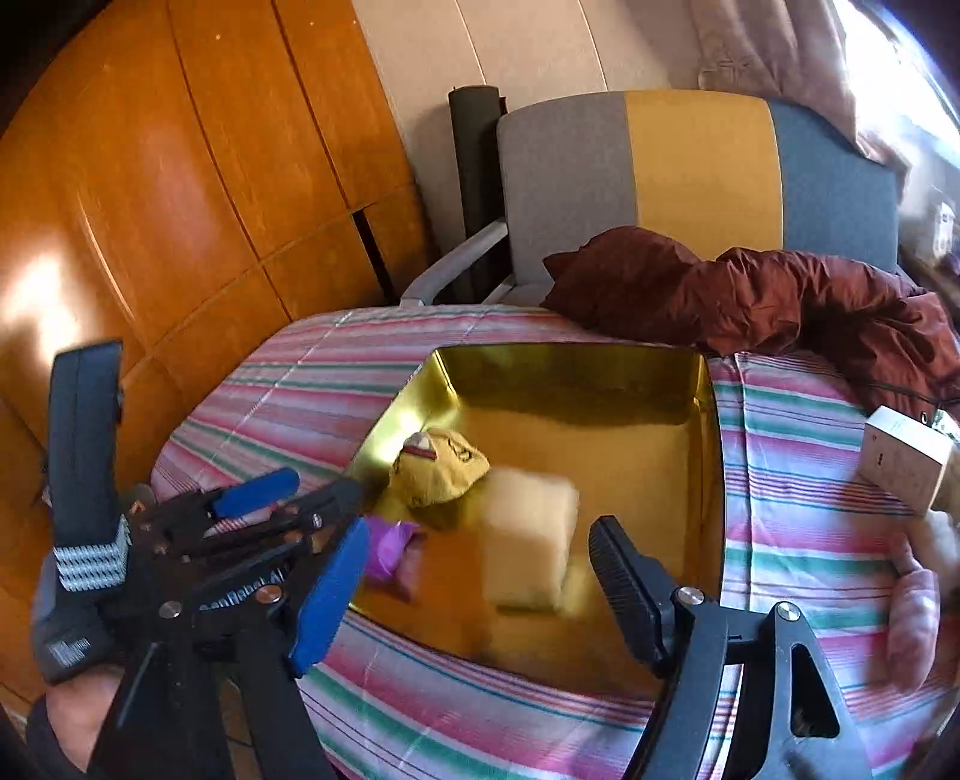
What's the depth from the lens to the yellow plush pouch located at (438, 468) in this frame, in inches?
About 11 in
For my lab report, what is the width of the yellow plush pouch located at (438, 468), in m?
About 0.07 m
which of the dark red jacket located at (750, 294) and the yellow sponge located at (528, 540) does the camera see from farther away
The dark red jacket
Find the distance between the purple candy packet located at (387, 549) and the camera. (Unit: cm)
About 26 cm
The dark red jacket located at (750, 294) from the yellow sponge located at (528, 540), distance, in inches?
About 12 in
